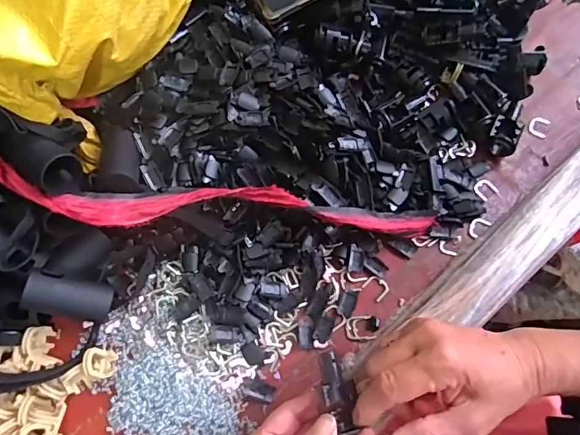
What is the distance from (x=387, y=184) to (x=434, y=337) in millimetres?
145

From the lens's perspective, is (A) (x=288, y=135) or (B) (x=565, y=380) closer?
(B) (x=565, y=380)

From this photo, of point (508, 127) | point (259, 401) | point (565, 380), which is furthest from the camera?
point (508, 127)

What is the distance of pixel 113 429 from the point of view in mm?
341

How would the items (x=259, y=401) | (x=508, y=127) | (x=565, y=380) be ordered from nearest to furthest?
(x=565, y=380) → (x=259, y=401) → (x=508, y=127)

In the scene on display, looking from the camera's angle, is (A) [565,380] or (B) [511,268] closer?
(A) [565,380]

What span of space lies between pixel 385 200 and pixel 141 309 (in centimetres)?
22.0

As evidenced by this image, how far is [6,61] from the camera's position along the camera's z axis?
0.859 ft

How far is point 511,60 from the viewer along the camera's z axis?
0.407 m

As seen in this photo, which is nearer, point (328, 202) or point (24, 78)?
point (24, 78)

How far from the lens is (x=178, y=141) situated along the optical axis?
374mm

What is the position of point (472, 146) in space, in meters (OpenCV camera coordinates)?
(0.169, -0.066, 0.418)

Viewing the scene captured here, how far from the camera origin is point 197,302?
361 millimetres

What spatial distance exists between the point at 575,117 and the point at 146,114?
39.7 cm

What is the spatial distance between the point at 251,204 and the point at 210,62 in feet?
0.434

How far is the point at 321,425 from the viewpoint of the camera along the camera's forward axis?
0.921ft

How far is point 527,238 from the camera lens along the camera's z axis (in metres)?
0.377

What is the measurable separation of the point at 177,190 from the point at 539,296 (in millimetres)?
503

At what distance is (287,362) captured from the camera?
360 mm

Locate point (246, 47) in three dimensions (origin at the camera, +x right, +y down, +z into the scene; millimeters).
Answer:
(-38, -146, 384)

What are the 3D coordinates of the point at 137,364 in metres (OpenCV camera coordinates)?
(-0.120, 0.116, 0.352)

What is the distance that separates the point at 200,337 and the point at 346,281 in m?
0.128

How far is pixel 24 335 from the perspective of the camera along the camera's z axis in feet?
1.131
